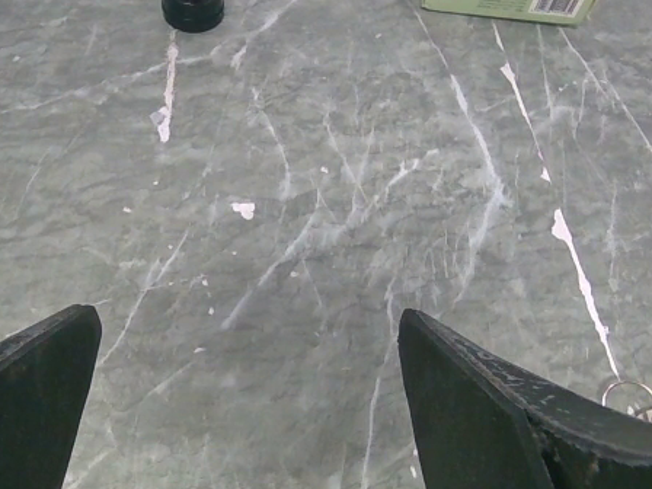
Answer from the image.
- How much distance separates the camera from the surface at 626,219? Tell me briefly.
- The scene depth at the surface at 626,219 is 34.4cm.
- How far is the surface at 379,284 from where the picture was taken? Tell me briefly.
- The camera is separated from the surface at 379,284 by 29.9cm.
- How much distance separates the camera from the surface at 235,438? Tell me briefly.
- From the lens, the surface at 235,438 is about 24.9cm away.
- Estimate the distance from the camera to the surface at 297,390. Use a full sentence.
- In this image, the depth of the surface at 297,390 is roughly 26.5cm.
